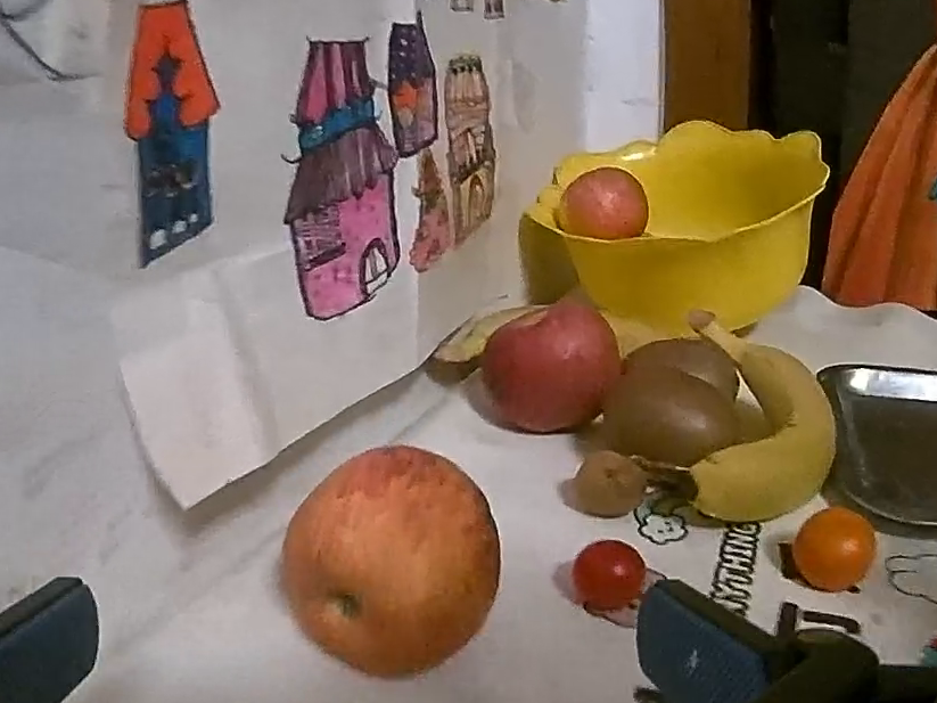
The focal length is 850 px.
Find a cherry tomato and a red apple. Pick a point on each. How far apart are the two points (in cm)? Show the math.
Cherry tomato: pixel (611, 572), depth ≈ 27.5 cm
Red apple: pixel (549, 367), depth ≈ 39.3 cm
Difference across the image ≈ 7.2 cm
Depth difference = 39.3 - 27.5 = 11.8 cm
Straight-line distance = sqrt(difference across the image^2 + depth difference^2) = sqrt(7.2^2 + 11.8^2) = 13.8 cm
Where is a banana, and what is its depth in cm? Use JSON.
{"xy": [771, 458], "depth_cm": 32.3}
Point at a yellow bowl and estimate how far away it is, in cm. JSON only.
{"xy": [703, 242], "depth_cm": 46.8}
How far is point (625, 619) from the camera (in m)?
0.275
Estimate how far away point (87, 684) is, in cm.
23.4
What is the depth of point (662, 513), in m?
0.340
